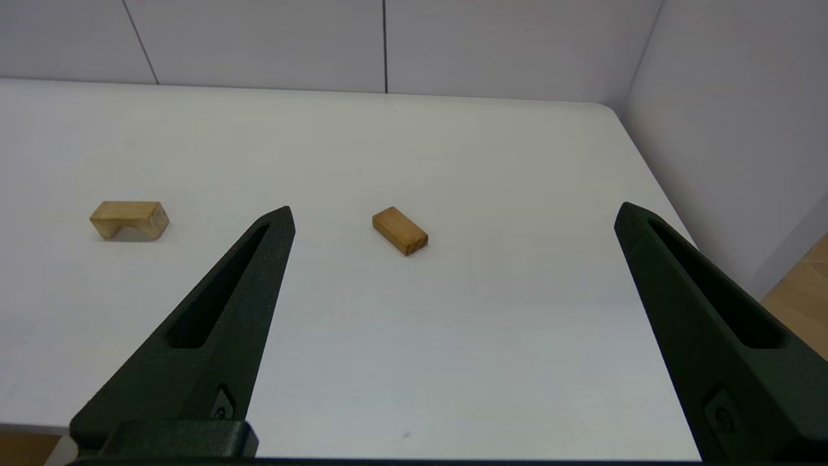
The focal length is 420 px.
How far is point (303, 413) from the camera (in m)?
0.301
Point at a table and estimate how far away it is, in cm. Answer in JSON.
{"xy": [517, 162], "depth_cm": 56.6}
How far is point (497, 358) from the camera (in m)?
0.338
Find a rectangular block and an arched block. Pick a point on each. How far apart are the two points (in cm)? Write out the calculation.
Rectangular block: pixel (400, 230), depth ~ 42.5 cm
Arched block: pixel (129, 220), depth ~ 41.3 cm
Offset across the image ~ 27.0 cm
Depth offset = 42.5 - 41.3 = 1.2 cm
Total distance = sqrt(offset across the image**2 + depth offset**2) = sqrt(27.0**2 + 1.2**2) = 27.0 cm
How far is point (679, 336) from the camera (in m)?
0.092
